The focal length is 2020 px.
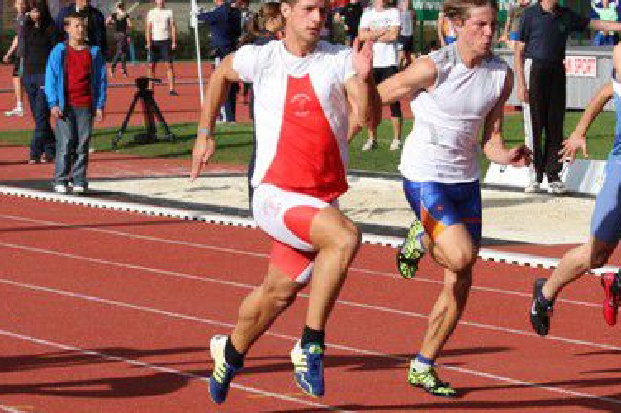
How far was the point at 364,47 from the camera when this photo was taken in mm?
8679

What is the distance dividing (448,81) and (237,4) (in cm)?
2082

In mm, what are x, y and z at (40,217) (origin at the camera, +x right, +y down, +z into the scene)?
(-2386, 94, 17870)

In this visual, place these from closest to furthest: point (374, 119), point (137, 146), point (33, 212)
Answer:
point (374, 119)
point (33, 212)
point (137, 146)

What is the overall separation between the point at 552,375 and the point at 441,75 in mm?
1668

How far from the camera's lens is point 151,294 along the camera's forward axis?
43.1 ft

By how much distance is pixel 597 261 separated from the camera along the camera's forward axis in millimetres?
10856

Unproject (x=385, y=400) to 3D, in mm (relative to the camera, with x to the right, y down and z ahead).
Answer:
(354, 913, 9519)

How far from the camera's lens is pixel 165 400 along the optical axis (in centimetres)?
951

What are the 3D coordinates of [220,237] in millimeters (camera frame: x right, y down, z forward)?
(-735, 249, 16491)

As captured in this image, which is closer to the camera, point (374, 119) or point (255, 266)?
point (374, 119)

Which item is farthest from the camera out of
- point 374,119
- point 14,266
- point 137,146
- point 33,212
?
point 137,146

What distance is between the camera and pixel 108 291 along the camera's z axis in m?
13.3

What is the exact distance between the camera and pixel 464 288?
9.49m

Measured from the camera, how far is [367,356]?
10.8 m

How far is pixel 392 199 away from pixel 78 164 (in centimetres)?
308

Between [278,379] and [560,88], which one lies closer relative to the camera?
[278,379]

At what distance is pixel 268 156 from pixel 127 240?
7433 mm

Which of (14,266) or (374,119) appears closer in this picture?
(374,119)

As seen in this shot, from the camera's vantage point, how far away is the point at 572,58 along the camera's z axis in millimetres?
30280

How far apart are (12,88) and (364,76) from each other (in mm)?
29935

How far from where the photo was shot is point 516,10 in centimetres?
2498

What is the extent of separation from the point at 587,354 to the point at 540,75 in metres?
8.68
